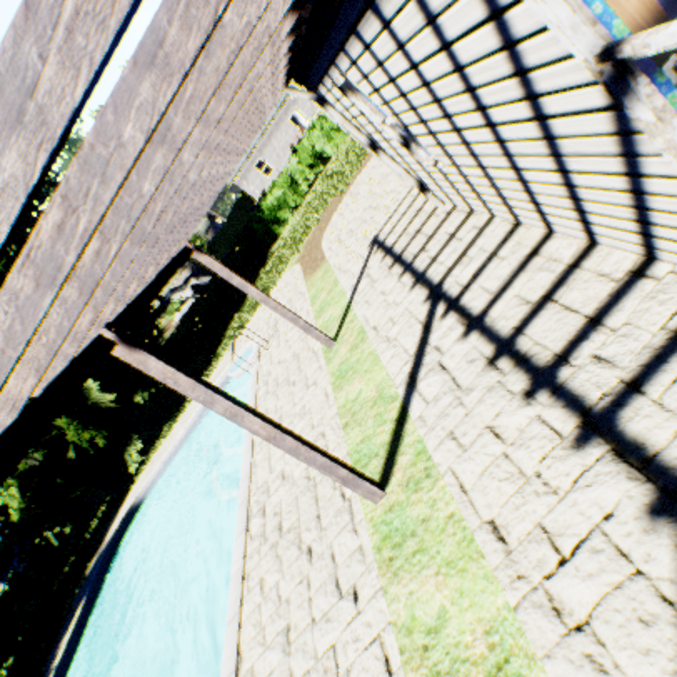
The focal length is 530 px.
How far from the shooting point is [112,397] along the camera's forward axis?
2227cm

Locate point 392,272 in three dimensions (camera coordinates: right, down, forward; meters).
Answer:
(0.95, -1.10, 9.34)

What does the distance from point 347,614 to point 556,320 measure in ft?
10.5

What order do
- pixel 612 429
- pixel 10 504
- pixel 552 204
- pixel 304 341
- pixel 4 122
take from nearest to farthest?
pixel 4 122, pixel 612 429, pixel 552 204, pixel 304 341, pixel 10 504

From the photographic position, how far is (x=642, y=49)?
80.7 inches

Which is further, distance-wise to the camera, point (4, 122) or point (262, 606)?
point (262, 606)

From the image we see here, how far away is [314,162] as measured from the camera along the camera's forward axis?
30439 mm

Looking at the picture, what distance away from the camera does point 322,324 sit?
11423mm

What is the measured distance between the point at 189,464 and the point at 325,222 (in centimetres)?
1046

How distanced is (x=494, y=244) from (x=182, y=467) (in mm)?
17103

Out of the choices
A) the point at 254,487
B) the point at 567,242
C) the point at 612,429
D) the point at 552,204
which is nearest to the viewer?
the point at 612,429

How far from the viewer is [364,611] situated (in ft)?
14.5

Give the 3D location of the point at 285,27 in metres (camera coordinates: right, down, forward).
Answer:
(-0.37, -2.19, 4.01)

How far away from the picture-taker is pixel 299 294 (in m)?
15.7

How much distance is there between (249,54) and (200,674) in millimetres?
13563

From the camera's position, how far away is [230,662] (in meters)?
5.85

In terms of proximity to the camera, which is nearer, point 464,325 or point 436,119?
point 436,119

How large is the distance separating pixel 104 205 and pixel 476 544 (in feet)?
10.8

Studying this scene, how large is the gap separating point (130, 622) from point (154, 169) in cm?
1875

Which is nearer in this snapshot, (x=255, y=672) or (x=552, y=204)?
(x=552, y=204)

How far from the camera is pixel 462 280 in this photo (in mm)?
6704

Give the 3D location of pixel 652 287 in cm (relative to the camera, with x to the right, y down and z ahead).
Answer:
(229, -36, 386)

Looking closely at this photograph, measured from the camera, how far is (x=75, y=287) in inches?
111
